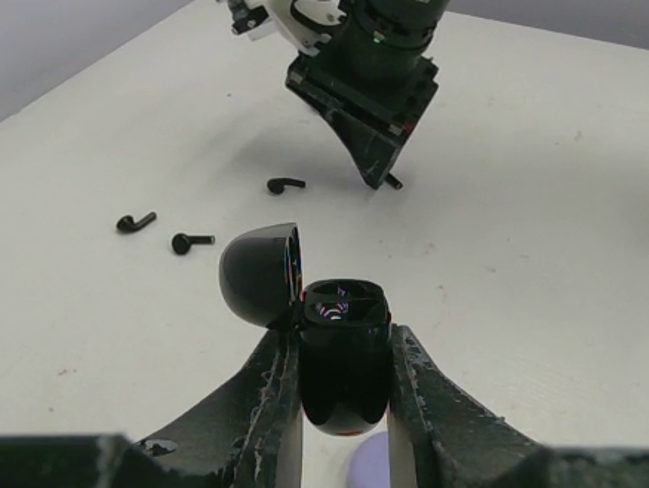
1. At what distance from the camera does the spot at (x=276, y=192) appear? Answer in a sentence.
In camera coordinates, the spot at (x=276, y=192) has a depth of 0.500 m.
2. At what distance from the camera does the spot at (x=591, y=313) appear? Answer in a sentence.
In camera coordinates, the spot at (x=591, y=313) has a depth of 0.393 m.
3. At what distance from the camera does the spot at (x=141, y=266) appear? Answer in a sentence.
In camera coordinates, the spot at (x=141, y=266) has a depth of 0.454 m.
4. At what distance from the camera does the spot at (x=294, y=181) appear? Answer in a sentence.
In camera coordinates, the spot at (x=294, y=181) has a depth of 0.505 m.
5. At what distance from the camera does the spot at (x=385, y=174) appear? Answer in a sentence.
In camera coordinates, the spot at (x=385, y=174) has a depth of 0.487 m.
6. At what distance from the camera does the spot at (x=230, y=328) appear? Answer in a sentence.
In camera coordinates, the spot at (x=230, y=328) has a depth of 0.405 m.
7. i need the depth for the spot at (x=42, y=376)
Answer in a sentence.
The spot at (x=42, y=376) appears at a camera distance of 0.387 m.
